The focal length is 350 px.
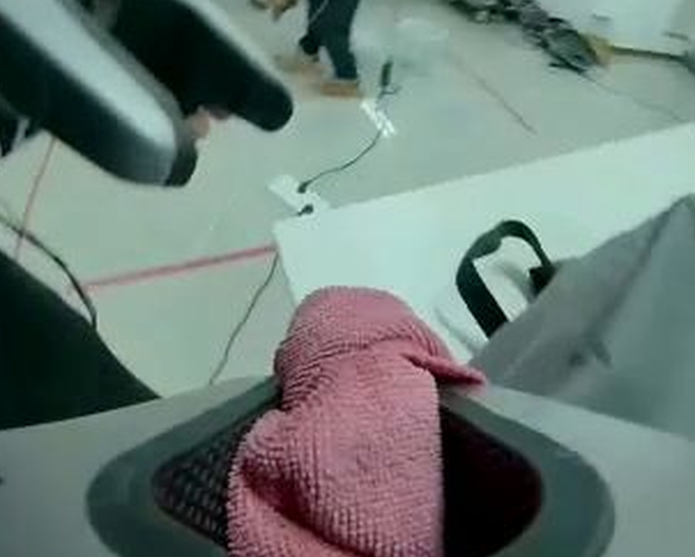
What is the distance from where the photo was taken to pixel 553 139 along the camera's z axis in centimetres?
161.0

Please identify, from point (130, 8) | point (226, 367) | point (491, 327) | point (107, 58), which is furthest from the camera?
point (226, 367)

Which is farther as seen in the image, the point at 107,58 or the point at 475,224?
the point at 475,224

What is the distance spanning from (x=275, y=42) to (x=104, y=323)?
6.227 ft

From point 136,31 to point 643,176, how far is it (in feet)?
1.74

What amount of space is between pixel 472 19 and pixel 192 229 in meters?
2.87

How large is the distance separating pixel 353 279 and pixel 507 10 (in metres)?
3.31

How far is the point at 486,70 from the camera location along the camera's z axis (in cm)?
190.8

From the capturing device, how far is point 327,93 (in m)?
1.62

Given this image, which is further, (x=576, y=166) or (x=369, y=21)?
(x=369, y=21)

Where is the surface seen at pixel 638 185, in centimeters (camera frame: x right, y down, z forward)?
(35.9, -9.9, 34.3)

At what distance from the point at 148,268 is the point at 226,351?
0.40m

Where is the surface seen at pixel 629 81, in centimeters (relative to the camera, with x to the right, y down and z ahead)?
(241.3, -154.1, 213.4)

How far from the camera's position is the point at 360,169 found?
137.0 cm

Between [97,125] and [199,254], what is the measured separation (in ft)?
3.73

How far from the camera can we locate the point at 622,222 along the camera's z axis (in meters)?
0.31

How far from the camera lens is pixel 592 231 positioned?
0.985 feet

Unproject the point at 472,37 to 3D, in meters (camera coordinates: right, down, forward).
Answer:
(0.976, -1.796, 2.151)

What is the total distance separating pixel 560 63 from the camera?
211.7 cm

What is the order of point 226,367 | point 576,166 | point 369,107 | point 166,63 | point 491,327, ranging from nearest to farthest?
point 166,63
point 491,327
point 576,166
point 226,367
point 369,107

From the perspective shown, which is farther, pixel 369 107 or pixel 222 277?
pixel 369 107

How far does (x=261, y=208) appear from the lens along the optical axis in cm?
123.3

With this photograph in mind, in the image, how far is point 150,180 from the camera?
0.08 m
